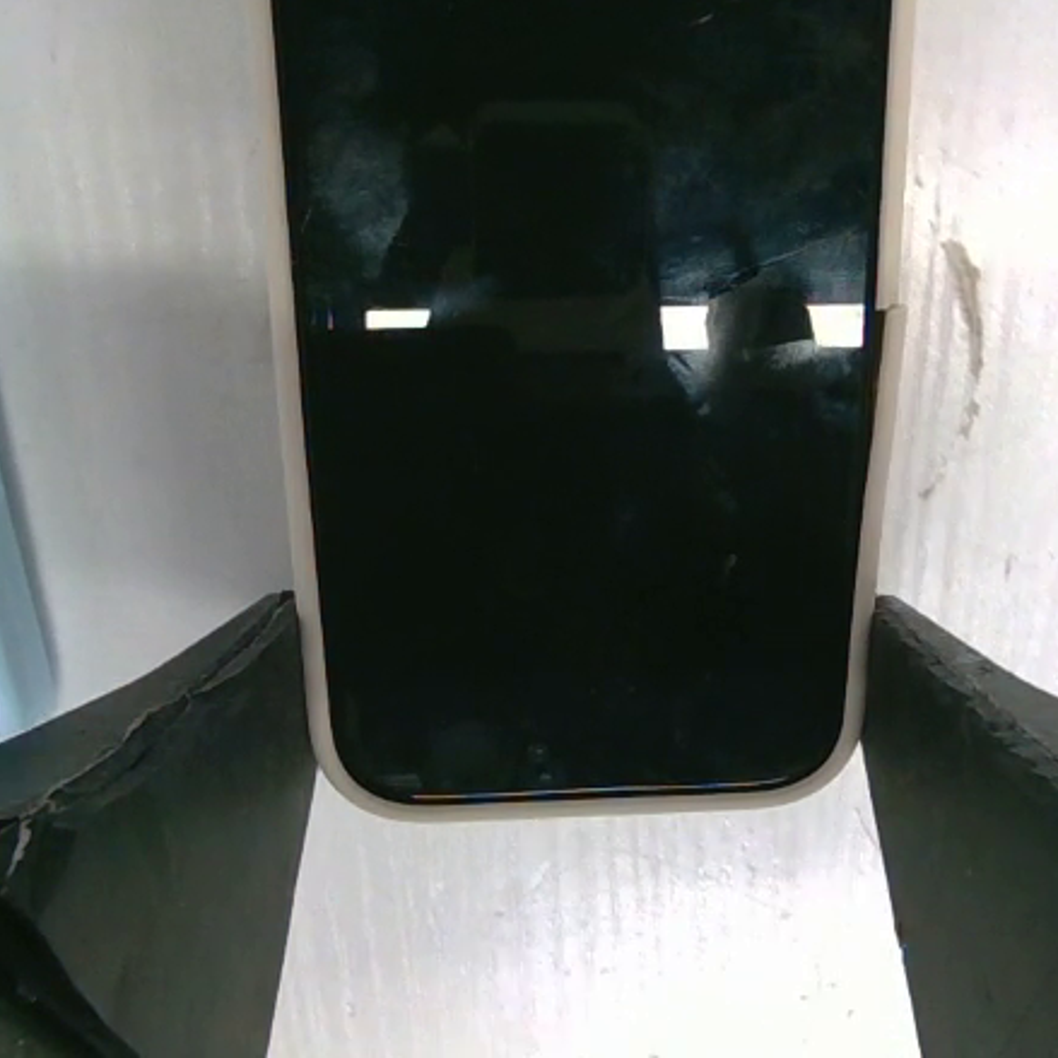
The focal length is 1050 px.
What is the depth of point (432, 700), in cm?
12.9
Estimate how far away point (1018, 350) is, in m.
0.14
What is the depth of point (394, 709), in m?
0.13
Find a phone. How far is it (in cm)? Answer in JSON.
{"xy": [579, 80], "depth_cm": 10.9}
